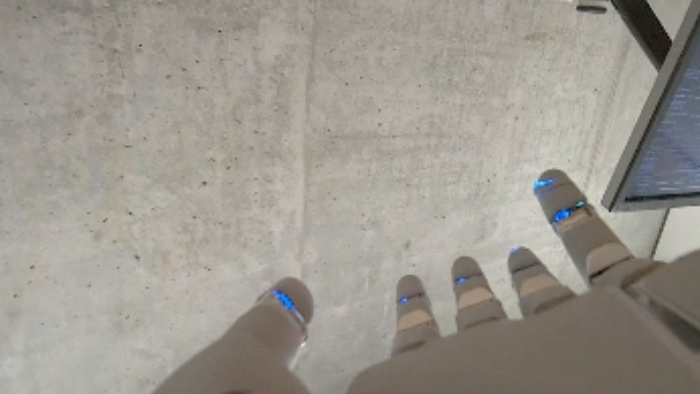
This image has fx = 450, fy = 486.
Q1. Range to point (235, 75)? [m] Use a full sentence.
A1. Relative to the camera, point (235, 75) sits at a depth of 0.91m.

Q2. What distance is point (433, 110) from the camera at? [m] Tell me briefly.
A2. The z-distance from the camera to point (433, 110) is 1.16m.

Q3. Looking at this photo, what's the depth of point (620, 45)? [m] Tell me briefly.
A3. The distance between the lens and point (620, 45) is 1.45m.

